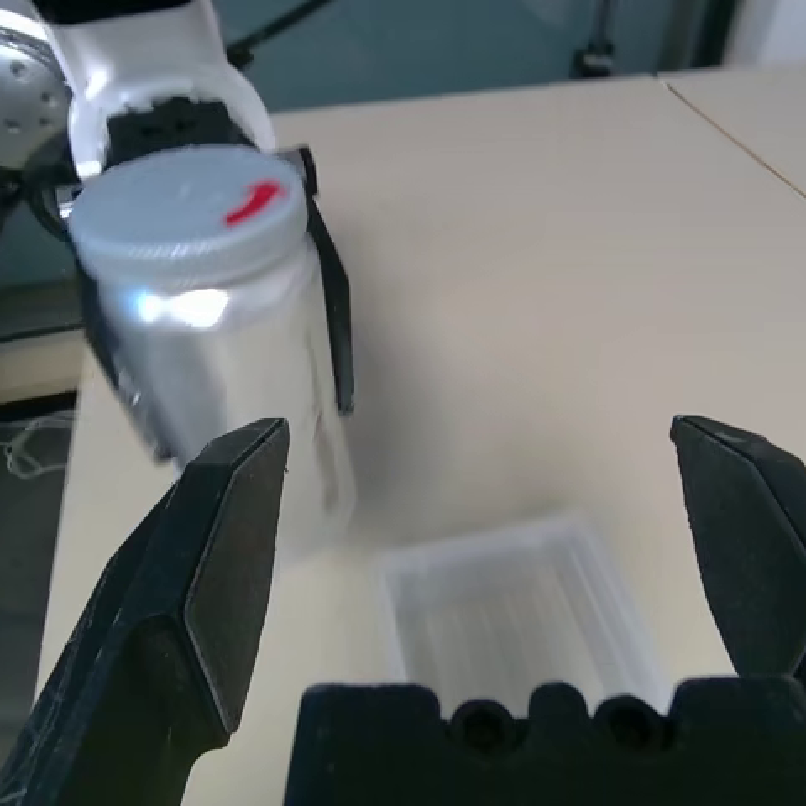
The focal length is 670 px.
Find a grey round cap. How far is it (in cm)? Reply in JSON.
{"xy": [197, 217], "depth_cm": 14.4}
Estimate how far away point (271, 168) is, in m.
0.159
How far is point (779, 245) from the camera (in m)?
0.518
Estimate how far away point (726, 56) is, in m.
1.495
